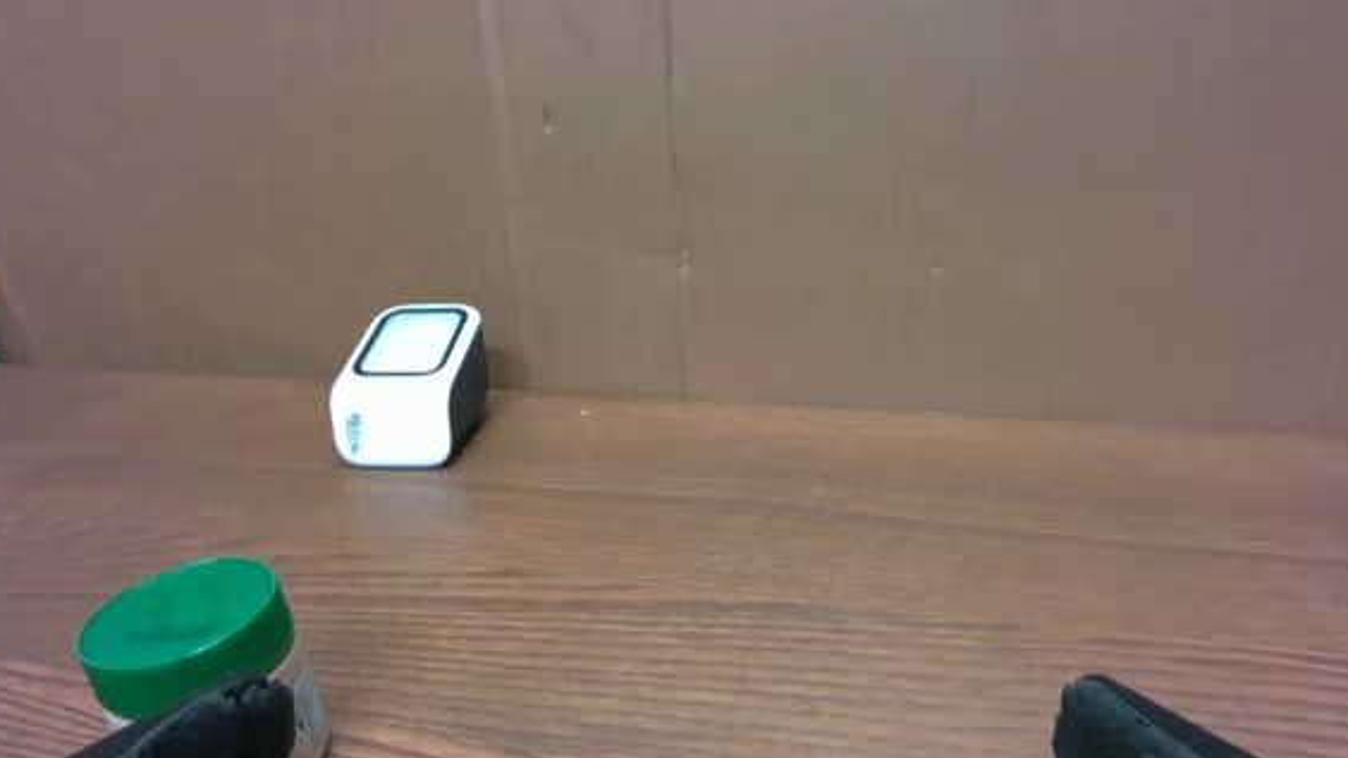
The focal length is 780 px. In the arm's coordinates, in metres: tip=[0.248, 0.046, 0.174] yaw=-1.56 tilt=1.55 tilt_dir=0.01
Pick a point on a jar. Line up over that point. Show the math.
Jar: pixel (190, 658)
Spot straight below the gripper: below the picture
Error right in the picture ≈ -0.176 m
Error up in the picture ≈ 0.132 m
Picture right, in the arm's axes = (cos(yaw), sin(yaw)) = (cos(-1.56), sin(-1.56)) = (0.011, -1.000)
Picture up, in the arm's axes = (-sin(yaw), cos(yaw)) = (1.000, 0.011)
Move = error right × picture right + error up × picture up = -0.176 × (0.011, -1.000) + 0.132 × (1.000, 0.011) = (0.130, 0.177) m
New position = tip + move = (0.248, 0.046) + (0.130, 0.177) = (0.378, 0.223) m
Length of the move = √(0.130² + 0.177²) = 0.220 m
Lined up to begin with (within 0.02 m)? 0.220 ≥ 0.02, so no
